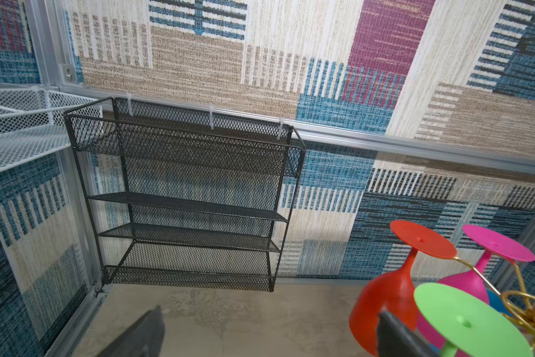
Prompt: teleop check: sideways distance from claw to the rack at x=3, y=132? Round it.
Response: 33 cm to the left

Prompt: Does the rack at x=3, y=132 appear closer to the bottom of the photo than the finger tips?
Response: no

